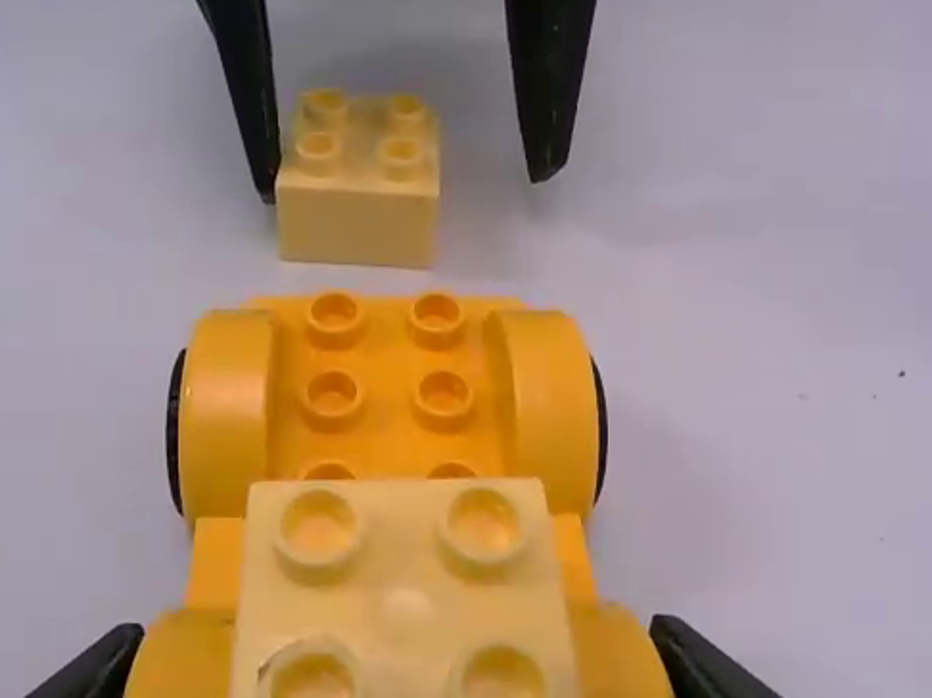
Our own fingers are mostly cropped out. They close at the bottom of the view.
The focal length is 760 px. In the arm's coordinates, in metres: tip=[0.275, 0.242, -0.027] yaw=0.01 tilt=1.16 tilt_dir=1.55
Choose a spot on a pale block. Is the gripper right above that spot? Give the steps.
Pale block: at (407, 589)
Where the gripper would land: (400, 664)
Offset right in the image ~ -0.001 m
Offset up in the image ~ -0.003 m
Image right, in the arm's axes = (cos(yaw), sin(yaw)) = (cos(0.01), sin(0.01)) = (1.000, 0.010)
Image up, in the arm's axes = (-sin(yaw), cos(yaw)) = (-0.010, 1.000)
Move = offset right * image right + offset up * image up = -0.001 * (1.000, 0.010) + (-0.003) * (-0.010, 1.000) = (-0.001, -0.003) m
Goal = tip + move = (0.275, 0.242) + (-0.001, -0.003) = (0.274, 0.239) m
Distance to move = sqrt((-0.001)**2 + (-0.003)**2) = 0.003 m
Lined up (within 0.02 m)? 0.003 < 0.02, so yes
